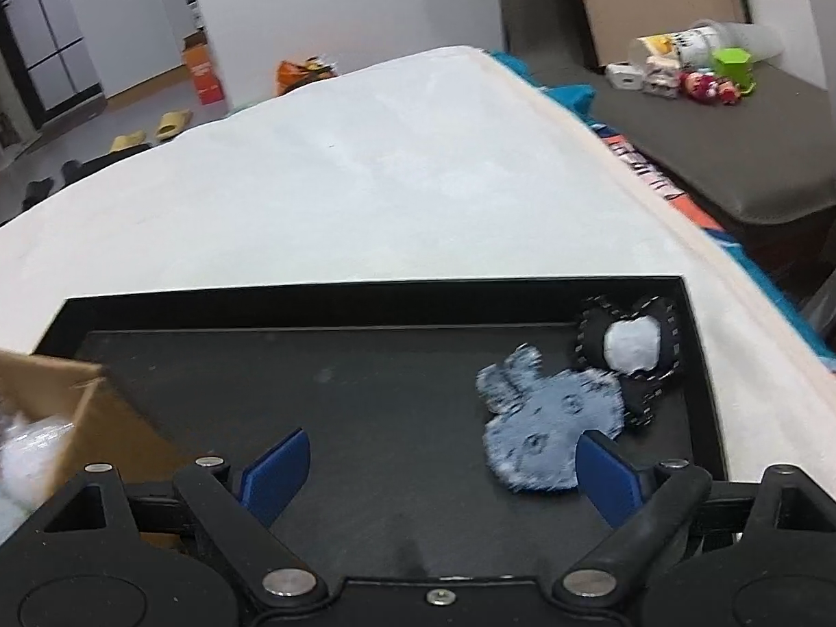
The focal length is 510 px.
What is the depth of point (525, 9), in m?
0.556
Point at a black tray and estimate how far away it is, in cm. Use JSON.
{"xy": [375, 369], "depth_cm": 24.8}
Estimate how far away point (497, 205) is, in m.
0.330
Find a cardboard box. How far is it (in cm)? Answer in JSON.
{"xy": [207, 96], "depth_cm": 171.2}
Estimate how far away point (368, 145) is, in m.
0.415
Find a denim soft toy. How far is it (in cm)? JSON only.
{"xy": [543, 415], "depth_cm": 19.9}
